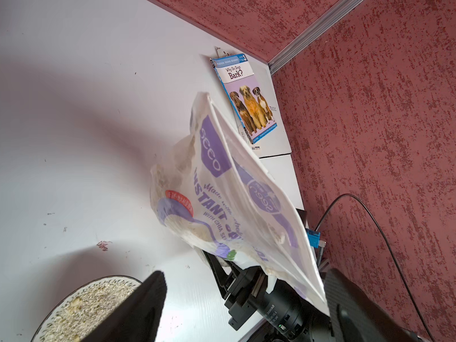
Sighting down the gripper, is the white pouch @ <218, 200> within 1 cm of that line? no
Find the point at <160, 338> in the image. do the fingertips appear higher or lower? higher
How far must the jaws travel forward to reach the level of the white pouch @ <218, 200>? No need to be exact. 5 cm
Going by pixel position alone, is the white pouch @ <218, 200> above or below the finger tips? above
